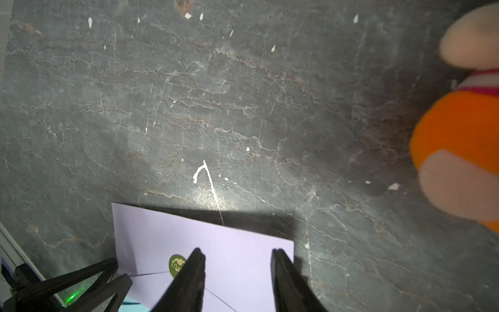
I need to know whether the lilac envelope is less than 11 centimeters from the hand's fingertips. Write 1 for yes and 0 for no.

0

